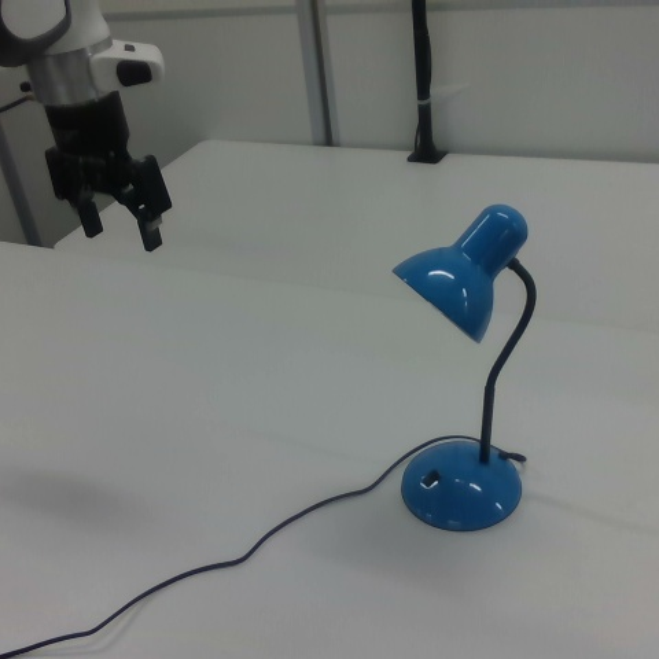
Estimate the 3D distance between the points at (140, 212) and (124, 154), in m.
0.06
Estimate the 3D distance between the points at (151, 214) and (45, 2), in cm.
22.7
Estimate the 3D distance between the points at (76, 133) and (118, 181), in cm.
6.6
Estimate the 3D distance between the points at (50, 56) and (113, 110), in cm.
8.0
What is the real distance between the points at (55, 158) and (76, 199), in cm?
4.8
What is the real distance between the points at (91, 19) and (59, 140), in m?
0.12
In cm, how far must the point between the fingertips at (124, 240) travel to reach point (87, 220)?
5.0
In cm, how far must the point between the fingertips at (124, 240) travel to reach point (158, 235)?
5.6
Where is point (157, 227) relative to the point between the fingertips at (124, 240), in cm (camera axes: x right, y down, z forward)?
4.4, -1.0, -4.1
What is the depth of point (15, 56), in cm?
70.5
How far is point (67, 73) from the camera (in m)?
0.78
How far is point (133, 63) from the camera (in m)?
0.80
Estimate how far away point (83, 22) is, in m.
0.77
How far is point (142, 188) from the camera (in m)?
0.84
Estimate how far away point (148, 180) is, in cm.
85.0
